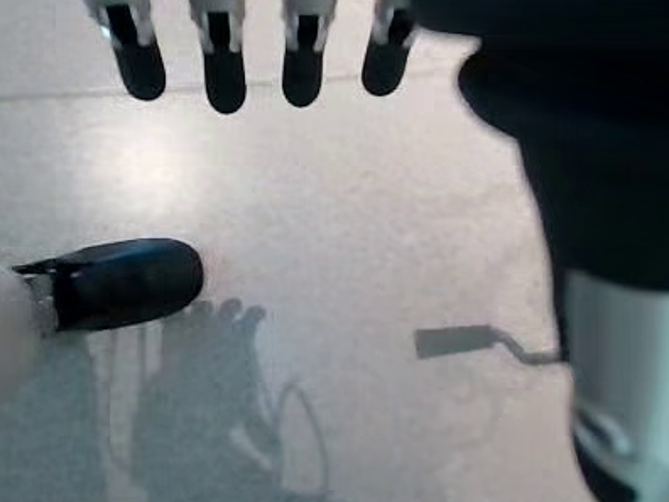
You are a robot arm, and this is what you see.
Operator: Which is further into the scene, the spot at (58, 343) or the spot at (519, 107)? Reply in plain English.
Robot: The spot at (58, 343) is the more distant one.
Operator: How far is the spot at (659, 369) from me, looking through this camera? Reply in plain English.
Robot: Somewhere near 8.0 cm.
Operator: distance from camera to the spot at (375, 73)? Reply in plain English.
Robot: Roughly 18.9 cm from the viewpoint.
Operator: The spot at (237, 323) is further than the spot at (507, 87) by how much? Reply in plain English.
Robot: Looks like 38.5 cm.
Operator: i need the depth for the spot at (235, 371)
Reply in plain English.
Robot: I'd say 44.8 cm.
